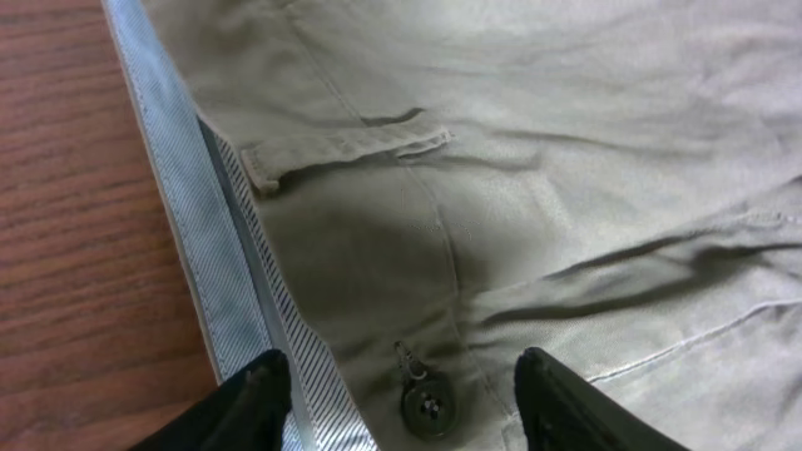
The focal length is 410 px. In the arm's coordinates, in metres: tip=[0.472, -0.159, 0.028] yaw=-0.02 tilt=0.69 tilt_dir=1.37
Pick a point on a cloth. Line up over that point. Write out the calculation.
Cloth: pixel (583, 233)
Spot straight below the gripper: (383, 355)
Offset right in the picture ≈ 0.073 m
Offset up in the picture ≈ 0.043 m
Picture right, in the arm's axes = (cos(yaw), sin(yaw)) = (cos(-0.02), sin(-0.02)) = (1.000, -0.020)
Picture up, in the arm's axes = (-sin(yaw), cos(yaw)) = (0.020, 1.000)
Move = offset right · picture right + offset up · picture up = 0.073 · (1.000, -0.020) + 0.043 · (0.020, 1.000) = (0.074, 0.042) m
Target = tip + move = (0.472, -0.159) + (0.074, 0.042) = (0.546, -0.117) m
Distance to move = √(0.074² + 0.042²) = 0.085 m
Lined up to begin with (within 0.02 m)? 0.085 ≥ 0.02, so no
